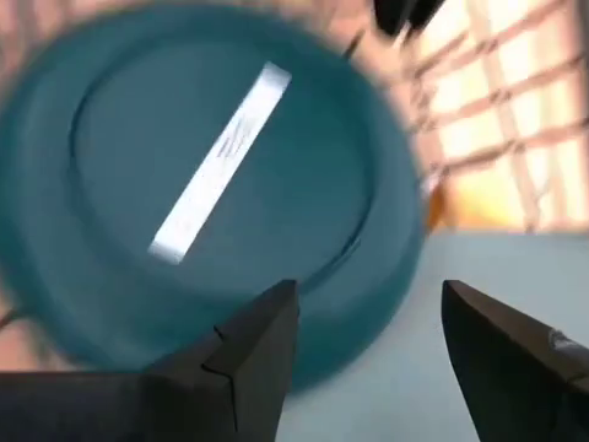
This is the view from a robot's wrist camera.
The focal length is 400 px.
Query: Estimate how far the surface at column 528, row 19 lies from the surface at column 21, row 54 in the physical scene.
a) 0.25 m
b) 0.15 m
c) 0.69 m
d) 0.42 m
Result: d)
Query: Estimate how far from the lens the surface at column 503, row 59 is.
a) 0.35 m
b) 0.75 m
c) 1.58 m
d) 3.37 m
Result: a)
Query: hey which is further back, the surface at column 410, row 81 or the surface at column 1, row 82
a) the surface at column 1, row 82
b) the surface at column 410, row 81
Result: b)
Query: What is the true 3D distance from the surface at column 410, row 81 to the surface at column 503, row 59?
a) 0.12 m
b) 0.19 m
Result: a)
